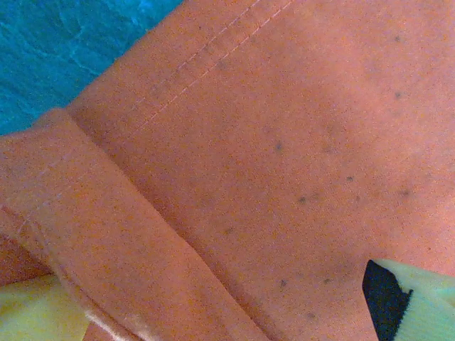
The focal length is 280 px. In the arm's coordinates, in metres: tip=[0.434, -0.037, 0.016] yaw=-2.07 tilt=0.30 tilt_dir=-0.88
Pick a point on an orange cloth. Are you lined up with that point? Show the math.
Orange cloth: pixel (212, 195)
Where the gripper would land: (226, 270)
Offset right in the image: about -0.004 m
Offset up in the image: about 0.026 m
Image right, in the arm's axes = (cos(yaw), sin(yaw)) = (cos(-2.07), sin(-2.07)) = (-0.479, -0.878)
Image up, in the arm's axes = (-sin(yaw), cos(yaw)) = (0.878, -0.479)
Move = offset right * image right + offset up * image up = -0.004 * (-0.479, -0.878) + 0.026 * (0.878, -0.479) = (0.025, -0.009) m
Target = tip + move = (0.434, -0.037) + (0.025, -0.009) = (0.459, -0.046) m
Length of the move = sqrt(0.025^2 + (-0.009)^2) = 0.027 m
Lined up (within 0.02 m)? 0.027 >= 0.02, so no
